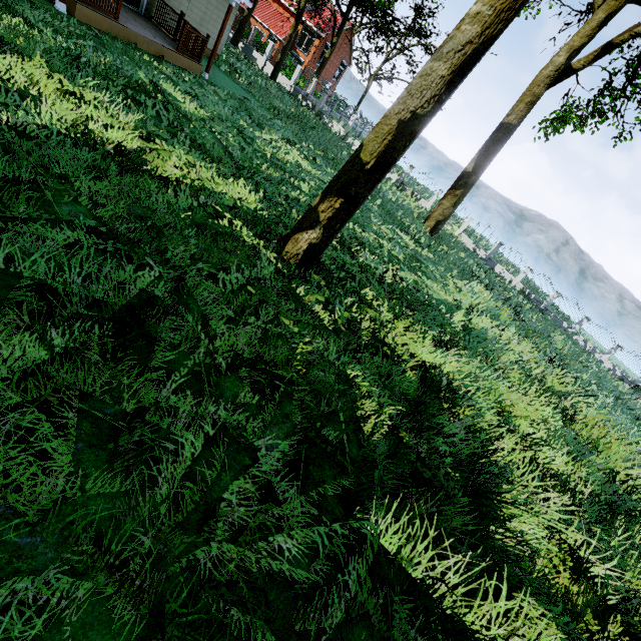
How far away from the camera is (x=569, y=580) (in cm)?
441

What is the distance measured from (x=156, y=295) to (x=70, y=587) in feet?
9.06

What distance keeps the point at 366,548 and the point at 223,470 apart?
1.53 m

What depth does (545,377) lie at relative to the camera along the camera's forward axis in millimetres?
11750

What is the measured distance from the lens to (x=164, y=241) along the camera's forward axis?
439cm

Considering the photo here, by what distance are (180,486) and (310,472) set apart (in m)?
1.36

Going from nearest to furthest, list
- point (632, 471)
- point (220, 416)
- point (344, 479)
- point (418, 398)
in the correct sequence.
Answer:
point (220, 416) < point (344, 479) < point (418, 398) < point (632, 471)

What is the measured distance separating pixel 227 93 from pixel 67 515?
649 inches

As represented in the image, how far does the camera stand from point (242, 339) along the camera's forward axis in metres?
4.12

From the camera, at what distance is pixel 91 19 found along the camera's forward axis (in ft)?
30.7

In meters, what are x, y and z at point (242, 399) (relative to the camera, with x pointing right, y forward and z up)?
(-0.86, 3.54, -0.87)

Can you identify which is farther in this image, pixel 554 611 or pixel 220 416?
pixel 554 611

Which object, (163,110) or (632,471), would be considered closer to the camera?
(163,110)

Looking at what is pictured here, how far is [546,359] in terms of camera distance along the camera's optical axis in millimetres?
12594

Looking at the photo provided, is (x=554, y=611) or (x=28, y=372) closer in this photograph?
(x=28, y=372)

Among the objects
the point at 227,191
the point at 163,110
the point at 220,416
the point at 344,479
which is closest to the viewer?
the point at 220,416

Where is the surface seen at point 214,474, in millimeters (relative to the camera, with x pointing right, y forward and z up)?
(-938, 2846, -1365)

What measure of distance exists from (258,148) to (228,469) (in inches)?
432

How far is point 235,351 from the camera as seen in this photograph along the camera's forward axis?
4.02 metres

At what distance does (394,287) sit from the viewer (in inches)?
350

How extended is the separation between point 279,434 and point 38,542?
2.04 metres

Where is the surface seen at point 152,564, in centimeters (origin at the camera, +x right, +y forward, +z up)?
(-113, 216, -165)

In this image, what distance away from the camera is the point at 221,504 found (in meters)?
2.71
